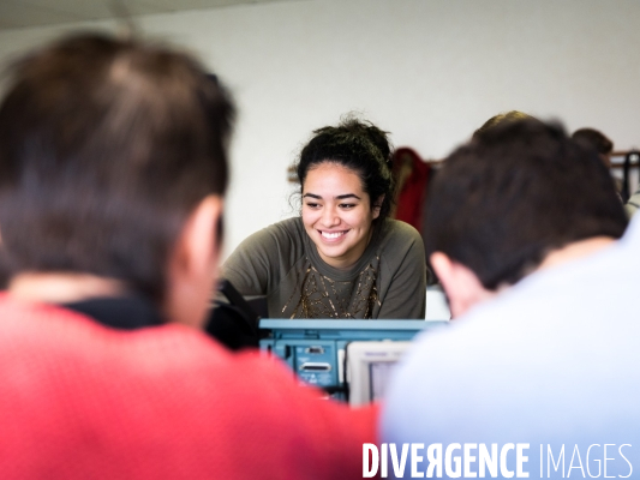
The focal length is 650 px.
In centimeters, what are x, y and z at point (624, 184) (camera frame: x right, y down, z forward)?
(148, -27, 315)

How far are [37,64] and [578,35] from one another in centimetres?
325

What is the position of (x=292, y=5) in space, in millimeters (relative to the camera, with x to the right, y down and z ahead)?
(-156, -1327, 3645)

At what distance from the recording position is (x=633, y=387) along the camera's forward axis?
525 millimetres

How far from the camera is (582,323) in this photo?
513 mm

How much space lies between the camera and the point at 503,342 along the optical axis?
20.2 inches

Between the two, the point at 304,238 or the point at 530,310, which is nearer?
the point at 530,310

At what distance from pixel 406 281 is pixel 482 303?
0.99 m

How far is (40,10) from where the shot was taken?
12.2ft

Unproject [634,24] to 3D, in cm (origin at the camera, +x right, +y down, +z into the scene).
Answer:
(154, -106, 318)

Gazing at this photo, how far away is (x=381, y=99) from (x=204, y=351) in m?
3.22

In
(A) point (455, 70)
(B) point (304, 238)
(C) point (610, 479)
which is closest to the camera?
(C) point (610, 479)

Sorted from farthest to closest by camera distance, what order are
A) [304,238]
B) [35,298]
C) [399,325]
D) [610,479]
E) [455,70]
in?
1. [455,70]
2. [304,238]
3. [399,325]
4. [610,479]
5. [35,298]

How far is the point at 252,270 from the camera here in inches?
60.5

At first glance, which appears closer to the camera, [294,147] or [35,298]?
[35,298]

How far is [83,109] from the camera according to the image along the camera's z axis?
462 mm

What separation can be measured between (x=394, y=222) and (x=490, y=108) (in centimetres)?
186

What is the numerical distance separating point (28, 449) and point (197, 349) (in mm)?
120

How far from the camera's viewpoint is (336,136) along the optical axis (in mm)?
1634

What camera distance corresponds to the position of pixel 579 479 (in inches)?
21.5

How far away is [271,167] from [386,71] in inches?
33.0

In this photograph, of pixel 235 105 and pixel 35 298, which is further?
pixel 235 105

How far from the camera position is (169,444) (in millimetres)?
417
